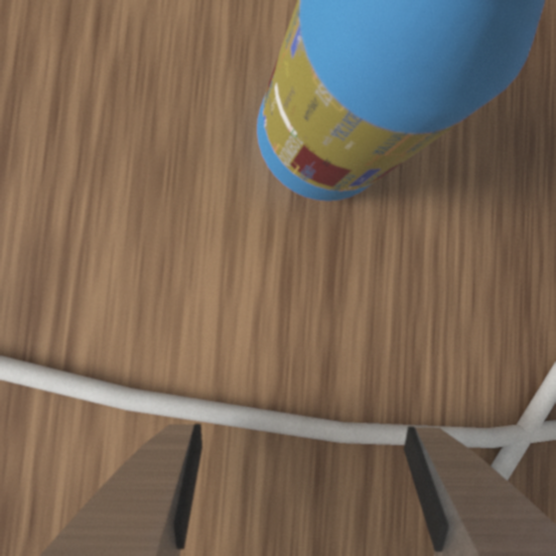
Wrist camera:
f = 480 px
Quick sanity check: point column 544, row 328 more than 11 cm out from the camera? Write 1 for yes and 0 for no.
1
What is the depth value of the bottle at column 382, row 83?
It's 9.5 cm away.
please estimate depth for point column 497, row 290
The depth is 18.6 cm.
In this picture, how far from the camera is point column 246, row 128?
Roughly 17.2 cm from the viewpoint.
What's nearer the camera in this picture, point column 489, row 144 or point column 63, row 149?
Point column 63, row 149 is closest.
